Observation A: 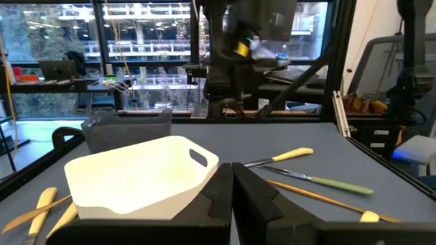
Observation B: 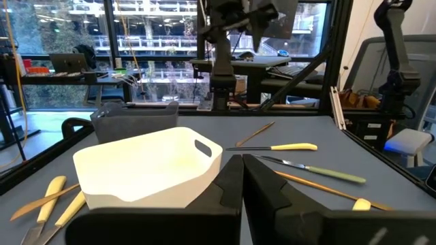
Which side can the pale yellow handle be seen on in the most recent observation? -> Left.
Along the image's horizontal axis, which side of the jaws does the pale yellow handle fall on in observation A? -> Left.
